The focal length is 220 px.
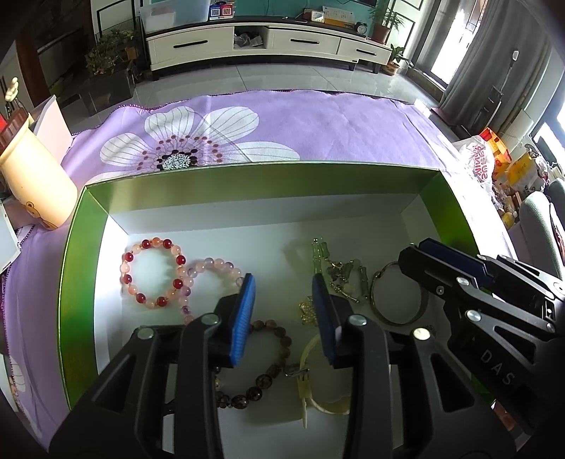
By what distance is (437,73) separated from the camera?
1.688 metres

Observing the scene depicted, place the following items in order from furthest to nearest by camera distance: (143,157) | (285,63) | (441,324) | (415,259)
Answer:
(285,63) → (143,157) → (441,324) → (415,259)

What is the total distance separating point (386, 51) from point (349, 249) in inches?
86.99

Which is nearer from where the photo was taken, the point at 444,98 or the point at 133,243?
the point at 133,243

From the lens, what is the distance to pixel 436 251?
0.386ft

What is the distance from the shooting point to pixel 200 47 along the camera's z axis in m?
1.030

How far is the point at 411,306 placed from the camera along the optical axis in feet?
0.520

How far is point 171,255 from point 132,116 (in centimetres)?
24.4

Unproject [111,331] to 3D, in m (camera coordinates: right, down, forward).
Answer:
(-0.124, 0.078, 0.106)

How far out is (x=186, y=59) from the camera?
1.078m

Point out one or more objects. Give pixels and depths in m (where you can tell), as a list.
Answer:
- pale pink bead bracelet [215, 265]
- bronze bangle [399, 296]
- brown cap [14, 130]
- red-and-pink bead bracelet [153, 271]
- brown bead bracelet [261, 381]
- cream strap [305, 384]: 0.107 m

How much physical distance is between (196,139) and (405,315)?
0.935 ft

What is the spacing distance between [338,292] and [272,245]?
0.065 meters

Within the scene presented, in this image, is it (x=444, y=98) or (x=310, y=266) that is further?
(x=444, y=98)

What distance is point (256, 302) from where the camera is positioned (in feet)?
0.494

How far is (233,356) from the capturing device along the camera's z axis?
2.54 inches

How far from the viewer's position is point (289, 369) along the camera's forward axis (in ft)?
0.410

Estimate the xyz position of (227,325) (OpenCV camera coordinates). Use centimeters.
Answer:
(-2.1, 3.9, 7.5)
